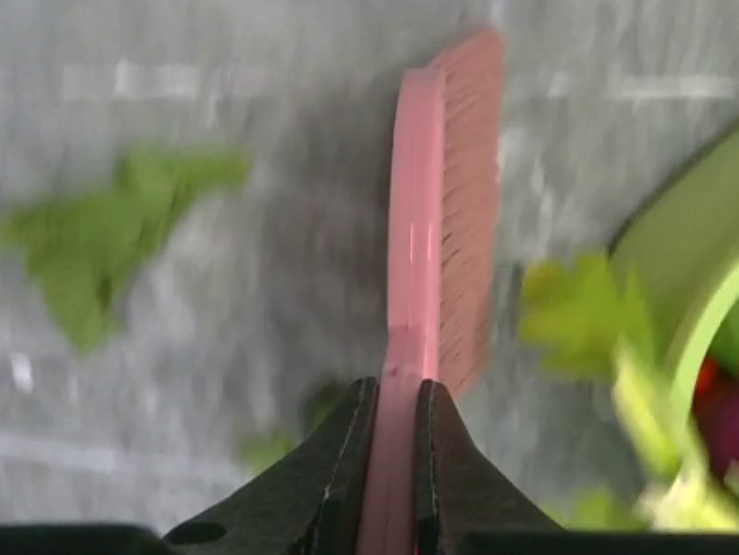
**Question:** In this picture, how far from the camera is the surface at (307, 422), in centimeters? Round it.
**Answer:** 27

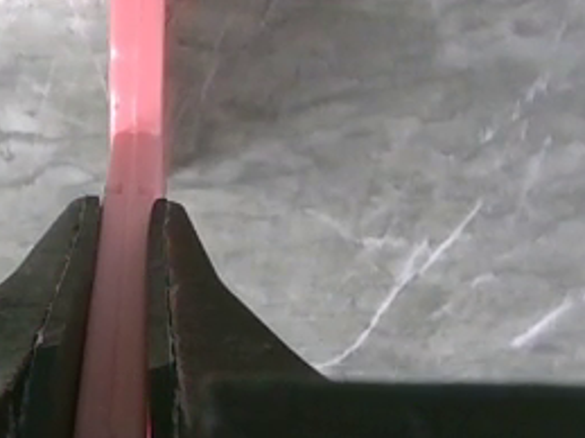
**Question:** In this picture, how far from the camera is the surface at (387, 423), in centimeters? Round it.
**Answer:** 3

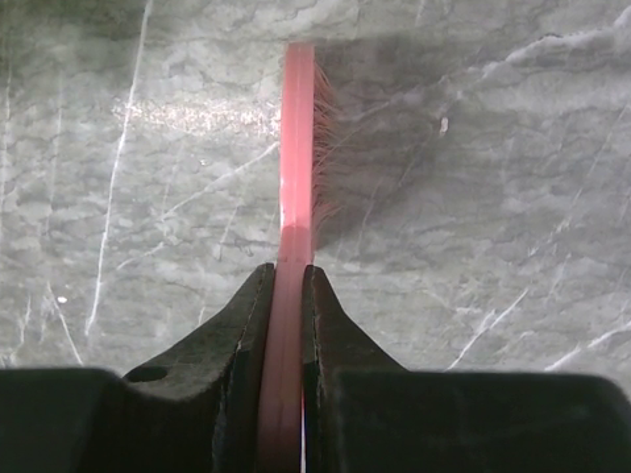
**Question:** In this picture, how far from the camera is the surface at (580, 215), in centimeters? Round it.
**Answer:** 25

